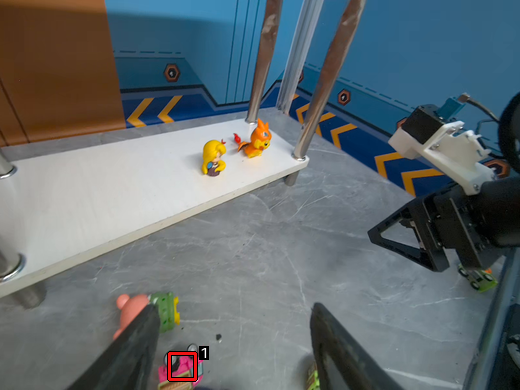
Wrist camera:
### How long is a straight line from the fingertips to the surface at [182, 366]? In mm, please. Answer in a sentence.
The surface at [182, 366] is located 177 mm from the end effector's fingertips.

